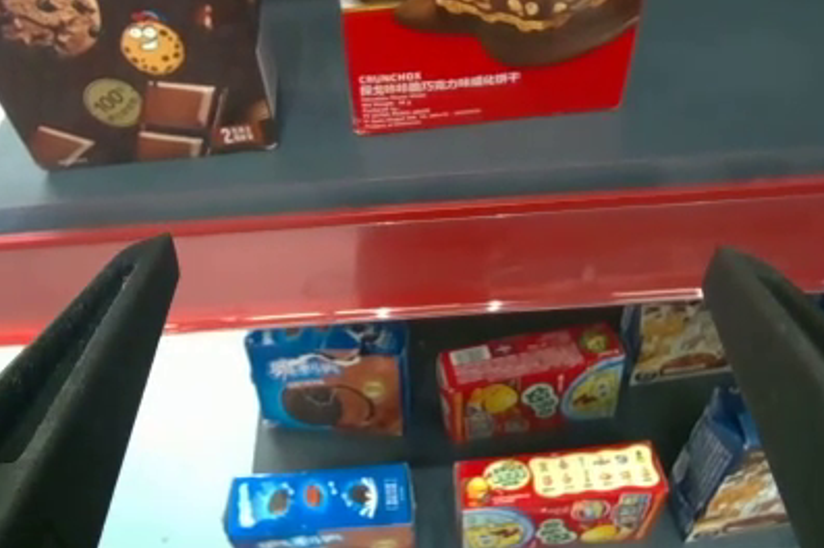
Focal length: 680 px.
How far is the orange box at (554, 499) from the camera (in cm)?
46.9
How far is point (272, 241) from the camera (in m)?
0.224
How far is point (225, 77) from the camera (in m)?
0.218
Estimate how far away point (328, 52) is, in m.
0.275
